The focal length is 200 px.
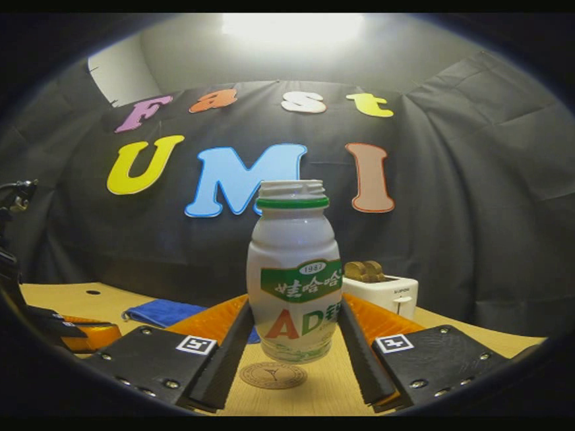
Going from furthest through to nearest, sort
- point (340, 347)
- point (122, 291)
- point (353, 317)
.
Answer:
point (122, 291)
point (340, 347)
point (353, 317)

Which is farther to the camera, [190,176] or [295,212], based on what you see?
[190,176]

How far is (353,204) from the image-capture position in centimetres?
55.2

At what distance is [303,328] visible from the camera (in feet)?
0.343

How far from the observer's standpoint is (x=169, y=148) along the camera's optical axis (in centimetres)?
54.8

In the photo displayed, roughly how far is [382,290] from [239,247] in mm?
370

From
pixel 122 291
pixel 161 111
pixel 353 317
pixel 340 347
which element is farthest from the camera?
pixel 161 111

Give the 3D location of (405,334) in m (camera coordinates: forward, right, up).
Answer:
(0.064, 0.059, -0.063)

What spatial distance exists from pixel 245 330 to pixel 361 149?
642mm

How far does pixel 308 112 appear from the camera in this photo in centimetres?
60.0

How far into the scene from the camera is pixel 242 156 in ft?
1.833

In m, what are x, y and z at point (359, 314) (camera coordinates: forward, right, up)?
(0.103, 0.046, -0.069)

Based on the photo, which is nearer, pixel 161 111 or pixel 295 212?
pixel 295 212

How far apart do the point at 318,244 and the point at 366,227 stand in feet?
1.602

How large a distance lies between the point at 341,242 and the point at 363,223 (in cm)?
9.0

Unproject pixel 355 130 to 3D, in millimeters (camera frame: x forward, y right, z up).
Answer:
(599, 237, 341)

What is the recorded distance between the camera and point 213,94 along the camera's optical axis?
0.586 metres

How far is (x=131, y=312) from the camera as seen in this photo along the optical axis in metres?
0.256

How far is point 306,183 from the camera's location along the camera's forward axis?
0.342 feet

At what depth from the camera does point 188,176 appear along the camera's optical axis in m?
0.532

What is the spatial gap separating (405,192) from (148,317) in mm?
798

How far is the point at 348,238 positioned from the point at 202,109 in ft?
2.324
